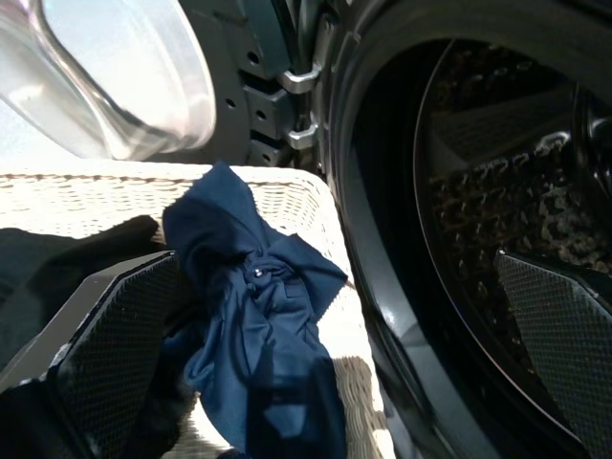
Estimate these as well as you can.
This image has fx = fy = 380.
**Question:** Can you tell if pixel x=328, y=233 is closer to the camera than the navy garment seen at x=257, y=334?
**Answer:** No.

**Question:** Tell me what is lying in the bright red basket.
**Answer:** The basket is white or cream rather than bright red, and it holds dark clothing, including a navy piece.

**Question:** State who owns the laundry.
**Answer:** I can't tell who owns the laundry from this photo.

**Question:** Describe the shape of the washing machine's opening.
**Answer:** The opening is round.

